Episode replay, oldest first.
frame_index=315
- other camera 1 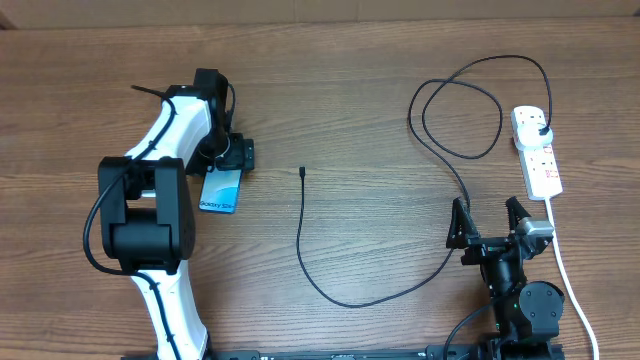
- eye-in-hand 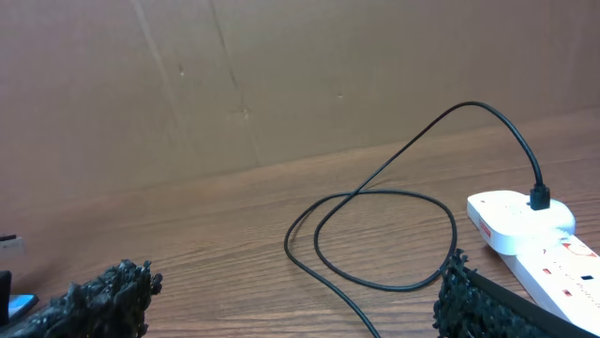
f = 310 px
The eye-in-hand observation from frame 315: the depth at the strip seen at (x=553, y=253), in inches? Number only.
10.4
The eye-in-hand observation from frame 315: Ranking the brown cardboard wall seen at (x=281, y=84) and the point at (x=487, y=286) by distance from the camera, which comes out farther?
brown cardboard wall seen at (x=281, y=84)
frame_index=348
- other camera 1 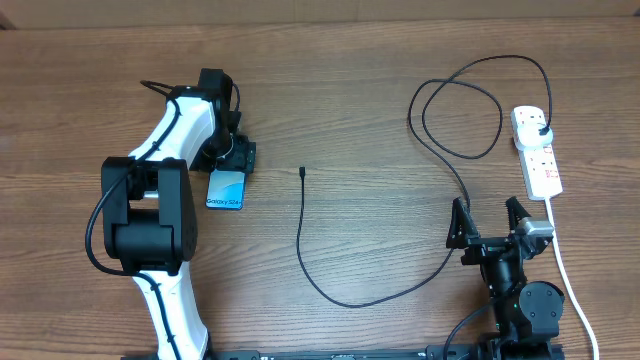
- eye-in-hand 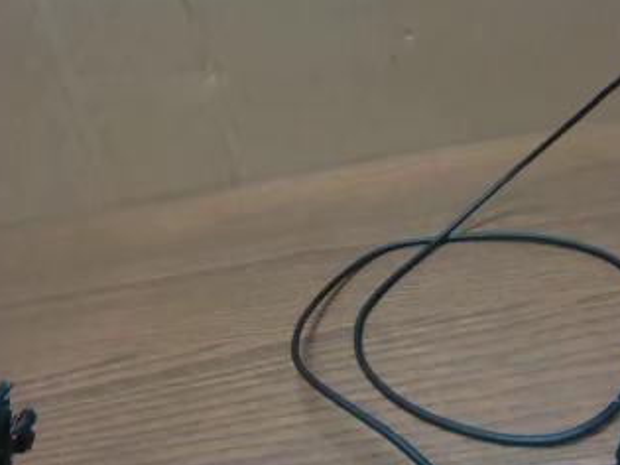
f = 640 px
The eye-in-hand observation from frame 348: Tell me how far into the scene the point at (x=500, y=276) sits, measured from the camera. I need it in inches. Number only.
16.7
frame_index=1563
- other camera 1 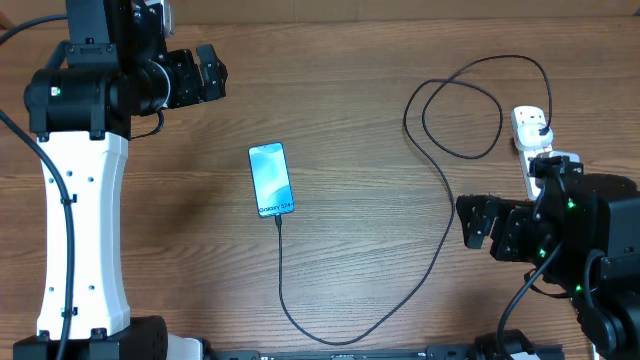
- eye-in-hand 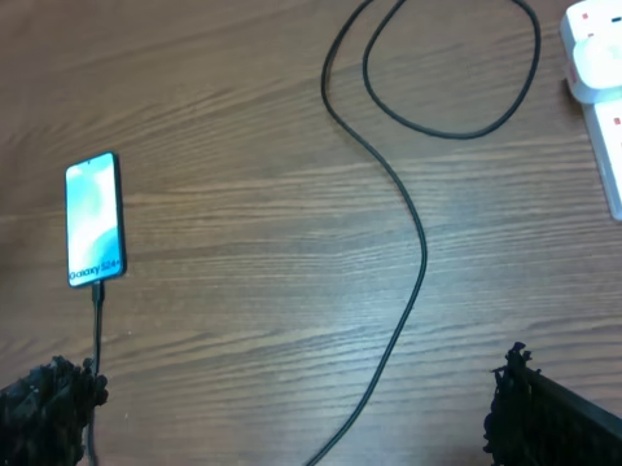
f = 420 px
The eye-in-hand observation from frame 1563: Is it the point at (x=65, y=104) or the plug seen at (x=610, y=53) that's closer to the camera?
plug seen at (x=610, y=53)
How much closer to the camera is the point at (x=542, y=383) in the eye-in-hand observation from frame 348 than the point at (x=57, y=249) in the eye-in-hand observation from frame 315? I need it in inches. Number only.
7.9
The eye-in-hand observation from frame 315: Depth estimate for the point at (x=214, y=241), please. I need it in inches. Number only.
17.7
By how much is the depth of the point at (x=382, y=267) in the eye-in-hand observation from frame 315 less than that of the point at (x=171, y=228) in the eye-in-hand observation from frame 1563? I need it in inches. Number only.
5.4
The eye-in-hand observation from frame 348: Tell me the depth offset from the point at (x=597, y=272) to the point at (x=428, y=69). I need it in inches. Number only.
7.2
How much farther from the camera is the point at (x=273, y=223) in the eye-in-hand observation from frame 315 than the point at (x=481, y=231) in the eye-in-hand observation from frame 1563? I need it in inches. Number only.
2.6
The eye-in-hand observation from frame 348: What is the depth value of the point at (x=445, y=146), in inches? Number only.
24.5
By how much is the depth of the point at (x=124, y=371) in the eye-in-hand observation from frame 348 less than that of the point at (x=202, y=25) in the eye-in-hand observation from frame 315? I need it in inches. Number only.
4.7
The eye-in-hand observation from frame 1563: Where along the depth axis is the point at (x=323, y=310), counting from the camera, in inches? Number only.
16.1
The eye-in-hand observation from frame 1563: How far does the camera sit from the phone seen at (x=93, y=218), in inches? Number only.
19.4
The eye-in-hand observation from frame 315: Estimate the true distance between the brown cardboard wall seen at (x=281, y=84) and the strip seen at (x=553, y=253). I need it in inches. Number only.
18.7
